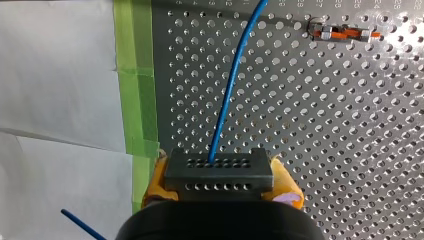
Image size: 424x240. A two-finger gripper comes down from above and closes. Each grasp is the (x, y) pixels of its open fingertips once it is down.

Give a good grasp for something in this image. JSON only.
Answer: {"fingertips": [[334, 54], [343, 9]]}

